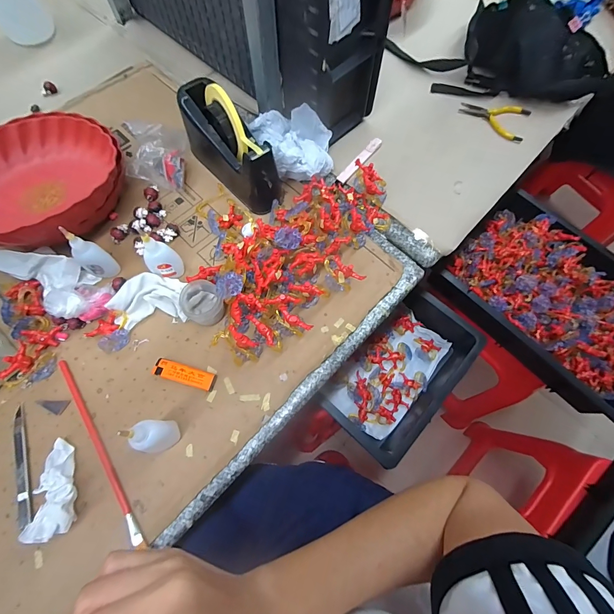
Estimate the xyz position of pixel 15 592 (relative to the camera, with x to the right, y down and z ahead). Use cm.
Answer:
(-32.4, 31.7, 36.7)

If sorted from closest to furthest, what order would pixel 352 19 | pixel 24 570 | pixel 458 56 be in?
pixel 24 570 → pixel 352 19 → pixel 458 56

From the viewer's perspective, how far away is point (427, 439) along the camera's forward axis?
3.776ft

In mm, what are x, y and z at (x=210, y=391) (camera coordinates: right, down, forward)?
(-127, 111, 434)

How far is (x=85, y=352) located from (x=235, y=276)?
23.8cm

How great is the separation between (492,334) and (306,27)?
0.66 meters

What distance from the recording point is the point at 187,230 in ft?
1.74

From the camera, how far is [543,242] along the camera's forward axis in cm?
74.0

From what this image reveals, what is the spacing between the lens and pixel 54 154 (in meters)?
0.55

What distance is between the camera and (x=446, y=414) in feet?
3.69

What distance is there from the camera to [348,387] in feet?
2.18

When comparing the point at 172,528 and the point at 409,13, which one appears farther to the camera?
the point at 409,13

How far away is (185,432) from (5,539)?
0.23 metres

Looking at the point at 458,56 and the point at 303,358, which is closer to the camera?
the point at 303,358

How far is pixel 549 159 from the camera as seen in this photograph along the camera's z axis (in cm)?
110.9

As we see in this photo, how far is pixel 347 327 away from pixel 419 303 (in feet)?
1.07

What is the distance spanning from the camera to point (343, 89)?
526 millimetres

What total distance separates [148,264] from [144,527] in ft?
1.06

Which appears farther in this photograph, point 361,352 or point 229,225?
point 361,352

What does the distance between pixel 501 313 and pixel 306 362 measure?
1.498 ft

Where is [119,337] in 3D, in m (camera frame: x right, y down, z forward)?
(-0.254, 0.042, 0.448)

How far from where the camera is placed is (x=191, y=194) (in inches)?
21.89

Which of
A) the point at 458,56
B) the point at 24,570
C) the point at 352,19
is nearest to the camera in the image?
the point at 24,570
